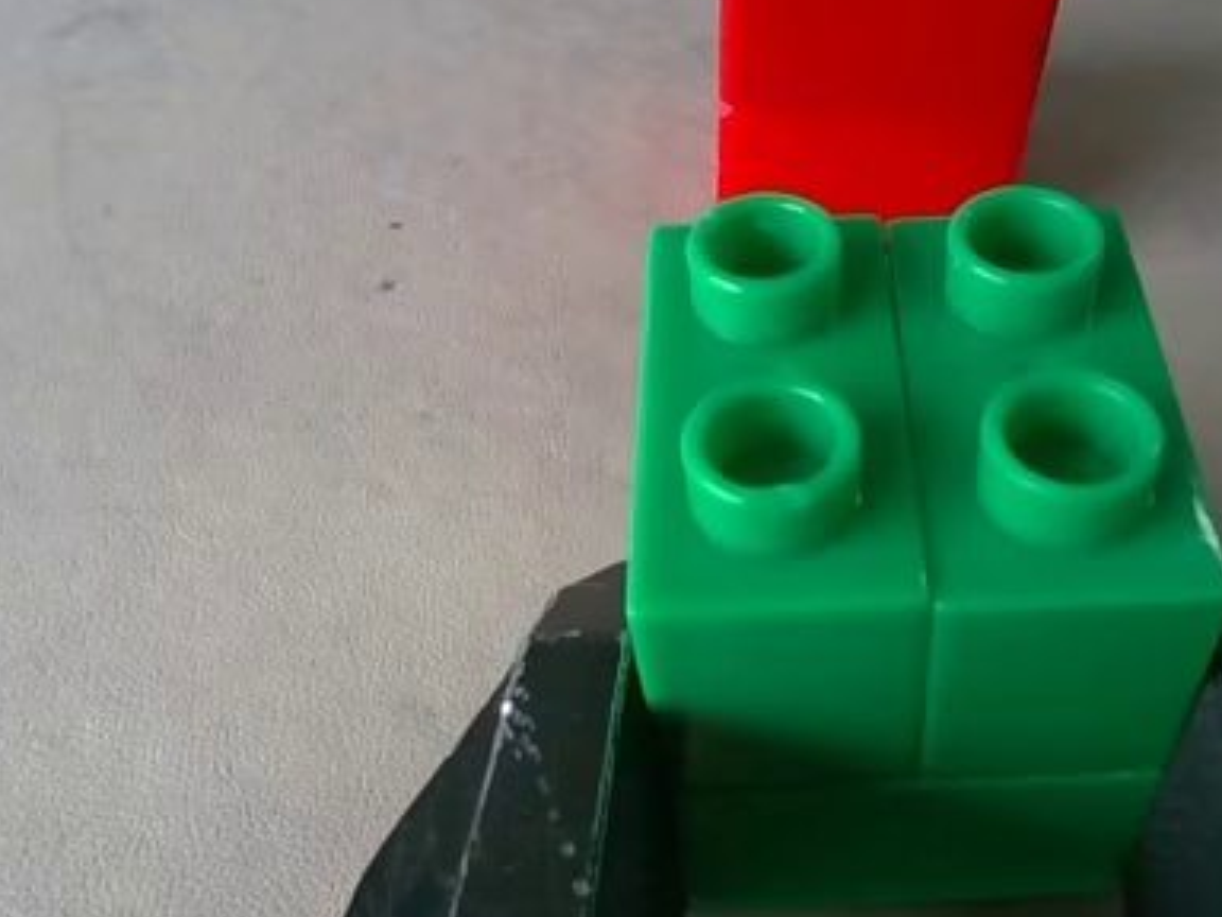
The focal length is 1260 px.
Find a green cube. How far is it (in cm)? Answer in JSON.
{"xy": [778, 587], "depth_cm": 6.8}
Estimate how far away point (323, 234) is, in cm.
14.4
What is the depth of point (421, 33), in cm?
17.2
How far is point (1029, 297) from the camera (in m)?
0.08
